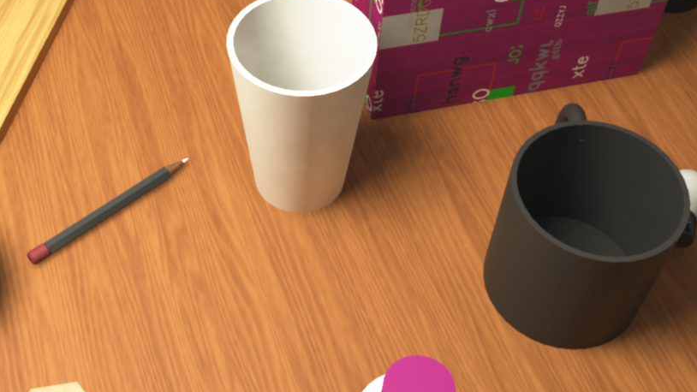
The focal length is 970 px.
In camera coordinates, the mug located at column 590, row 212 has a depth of 0.569 metres.
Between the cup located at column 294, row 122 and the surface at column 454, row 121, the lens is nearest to the cup located at column 294, row 122.
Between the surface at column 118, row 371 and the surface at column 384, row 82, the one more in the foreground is the surface at column 118, row 371.
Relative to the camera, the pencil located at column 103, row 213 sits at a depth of 0.560 metres.
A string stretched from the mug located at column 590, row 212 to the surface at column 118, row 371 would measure 0.281 metres.
